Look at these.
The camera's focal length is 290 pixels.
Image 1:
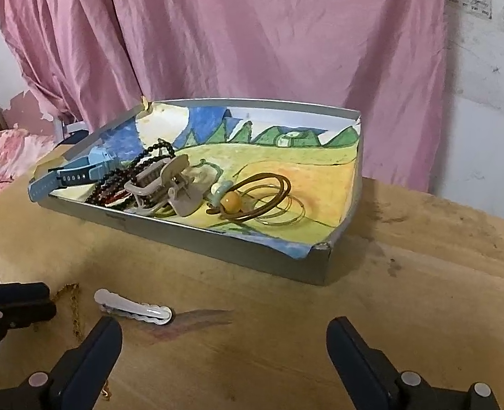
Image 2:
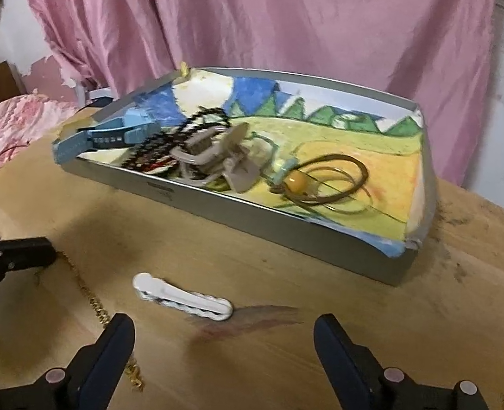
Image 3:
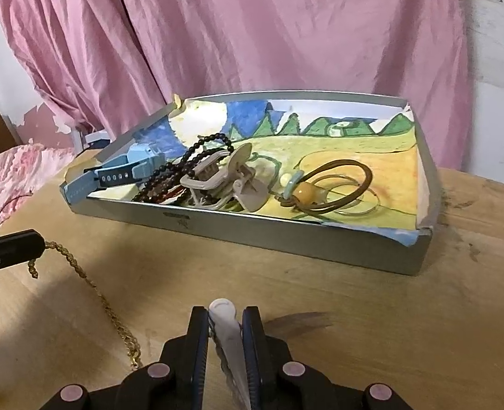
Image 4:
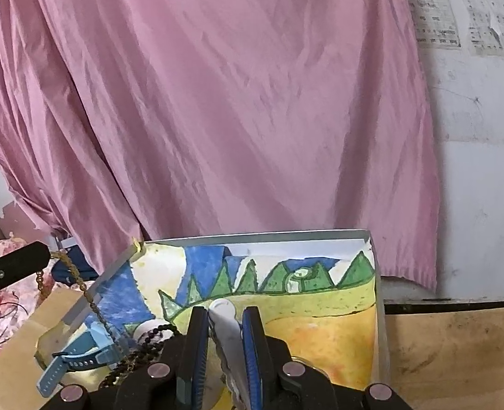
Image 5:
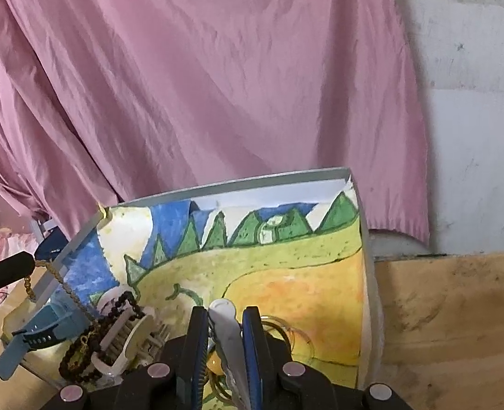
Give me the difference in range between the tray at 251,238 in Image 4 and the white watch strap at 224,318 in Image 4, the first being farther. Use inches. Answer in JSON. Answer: {"estimate_in": 10.1}
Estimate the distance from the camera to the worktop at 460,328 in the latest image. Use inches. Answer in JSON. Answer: {"estimate_in": 5.5}
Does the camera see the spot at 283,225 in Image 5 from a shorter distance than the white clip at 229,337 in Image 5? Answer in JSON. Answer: {"estimate": false}
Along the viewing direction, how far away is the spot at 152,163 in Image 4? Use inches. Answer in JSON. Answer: {"estimate_in": 33.3}
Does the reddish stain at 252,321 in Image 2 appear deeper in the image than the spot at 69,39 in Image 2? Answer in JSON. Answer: {"estimate": false}
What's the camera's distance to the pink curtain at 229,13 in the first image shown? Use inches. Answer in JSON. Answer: {"estimate_in": 27.1}
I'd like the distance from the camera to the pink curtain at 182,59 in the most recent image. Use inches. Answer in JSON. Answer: {"estimate_in": 25.7}
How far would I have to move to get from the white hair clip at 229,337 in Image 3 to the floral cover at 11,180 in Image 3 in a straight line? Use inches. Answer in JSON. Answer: {"estimate_in": 79.8}
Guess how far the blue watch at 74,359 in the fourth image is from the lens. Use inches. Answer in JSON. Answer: {"estimate_in": 8.2}
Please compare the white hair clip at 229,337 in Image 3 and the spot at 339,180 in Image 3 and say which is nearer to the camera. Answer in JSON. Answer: {"estimate": "white hair clip at 229,337 in Image 3"}
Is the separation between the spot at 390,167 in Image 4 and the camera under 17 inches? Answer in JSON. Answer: {"estimate": false}
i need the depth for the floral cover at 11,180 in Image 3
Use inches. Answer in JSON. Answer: {"estimate_in": 54.2}
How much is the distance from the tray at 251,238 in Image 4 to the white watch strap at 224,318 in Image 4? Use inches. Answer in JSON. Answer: {"estimate_in": 10.2}
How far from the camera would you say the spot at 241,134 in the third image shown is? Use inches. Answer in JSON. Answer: {"estimate_in": 13.9}
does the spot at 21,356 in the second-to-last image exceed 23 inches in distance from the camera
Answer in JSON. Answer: {"estimate": false}
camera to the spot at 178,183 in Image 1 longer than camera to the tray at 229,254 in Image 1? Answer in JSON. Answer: {"estimate": true}
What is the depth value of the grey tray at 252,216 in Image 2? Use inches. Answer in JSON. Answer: {"estimate_in": 6.6}
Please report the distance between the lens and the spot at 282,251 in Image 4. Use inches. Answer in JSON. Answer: {"estimate_in": 13.6}
